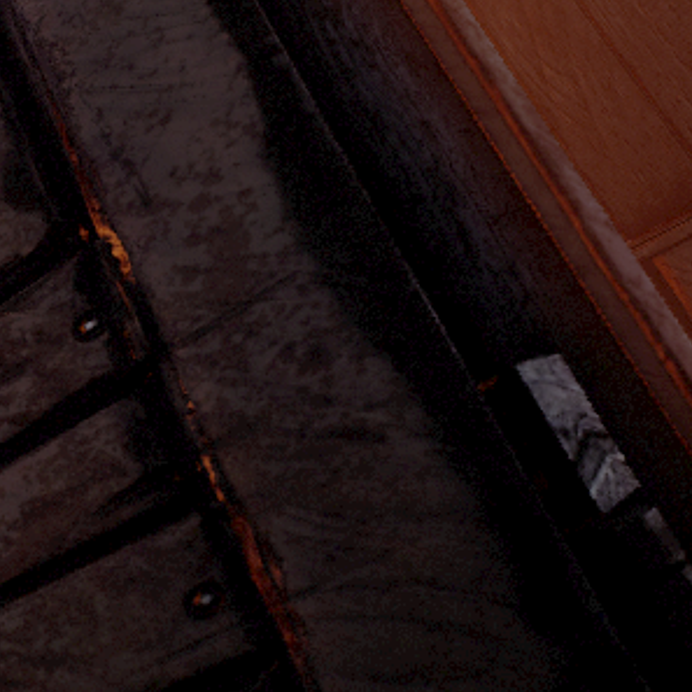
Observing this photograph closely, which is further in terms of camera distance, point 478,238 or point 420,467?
point 478,238

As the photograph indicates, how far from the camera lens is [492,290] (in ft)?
2.64

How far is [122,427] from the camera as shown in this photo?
0.74m

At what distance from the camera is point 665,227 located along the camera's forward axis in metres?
1.85

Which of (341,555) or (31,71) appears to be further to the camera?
(31,71)

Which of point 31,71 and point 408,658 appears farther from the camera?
point 31,71

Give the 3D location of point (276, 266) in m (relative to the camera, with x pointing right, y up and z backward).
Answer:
(-0.07, 0.08, -0.72)

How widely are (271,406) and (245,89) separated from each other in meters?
0.32

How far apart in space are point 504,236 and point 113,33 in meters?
0.47

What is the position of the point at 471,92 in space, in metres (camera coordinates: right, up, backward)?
(0.12, 0.26, -0.81)

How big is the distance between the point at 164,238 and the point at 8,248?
199mm

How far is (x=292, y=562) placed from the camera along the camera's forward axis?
691 millimetres

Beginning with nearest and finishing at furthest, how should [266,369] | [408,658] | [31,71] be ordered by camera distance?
[408,658] < [266,369] < [31,71]

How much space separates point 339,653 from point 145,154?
523 millimetres

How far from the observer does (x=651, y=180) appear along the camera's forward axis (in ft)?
6.20

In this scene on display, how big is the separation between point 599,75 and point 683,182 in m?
0.32

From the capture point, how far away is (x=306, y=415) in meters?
0.70

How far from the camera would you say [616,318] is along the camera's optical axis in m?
0.76

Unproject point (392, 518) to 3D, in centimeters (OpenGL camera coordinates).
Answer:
(4, -15, -68)

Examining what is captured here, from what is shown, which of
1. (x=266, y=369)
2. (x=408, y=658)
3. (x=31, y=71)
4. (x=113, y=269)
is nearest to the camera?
(x=408, y=658)

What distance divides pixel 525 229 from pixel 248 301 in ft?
0.96

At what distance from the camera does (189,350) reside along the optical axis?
730 mm

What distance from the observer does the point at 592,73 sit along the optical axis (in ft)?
6.36
